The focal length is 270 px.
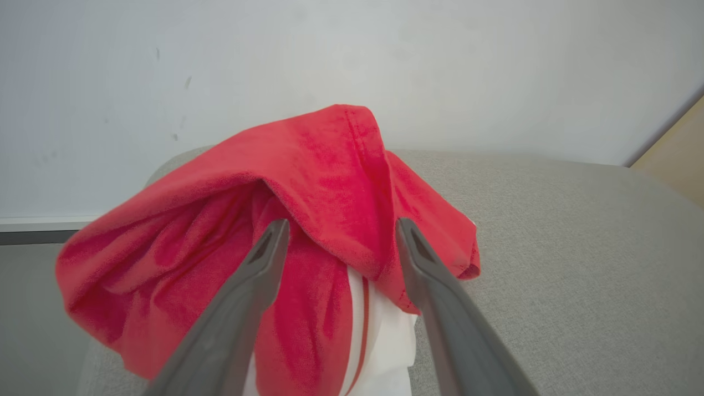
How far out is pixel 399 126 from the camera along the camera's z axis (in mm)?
490

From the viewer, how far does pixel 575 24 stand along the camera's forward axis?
16.10 inches

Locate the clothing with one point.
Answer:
(330, 176)

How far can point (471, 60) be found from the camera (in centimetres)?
42.8

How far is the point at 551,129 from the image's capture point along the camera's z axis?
54.4 centimetres

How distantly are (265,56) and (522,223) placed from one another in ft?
1.245

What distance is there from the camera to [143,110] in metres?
0.393

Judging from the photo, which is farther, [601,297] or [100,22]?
[100,22]

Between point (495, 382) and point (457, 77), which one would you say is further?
point (457, 77)

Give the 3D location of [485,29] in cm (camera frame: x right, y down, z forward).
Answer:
(19.2, -24.2, 39.9)

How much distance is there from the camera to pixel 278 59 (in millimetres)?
384

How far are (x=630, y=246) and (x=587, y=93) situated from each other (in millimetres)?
353

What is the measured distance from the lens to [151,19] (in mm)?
327

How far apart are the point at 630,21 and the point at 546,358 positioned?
0.549m

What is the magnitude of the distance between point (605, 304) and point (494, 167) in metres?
0.182

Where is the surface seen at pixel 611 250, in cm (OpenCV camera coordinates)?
(27.4, 5.5, 27.2)

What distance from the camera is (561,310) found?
0.701 feet

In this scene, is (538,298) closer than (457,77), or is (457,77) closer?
(538,298)
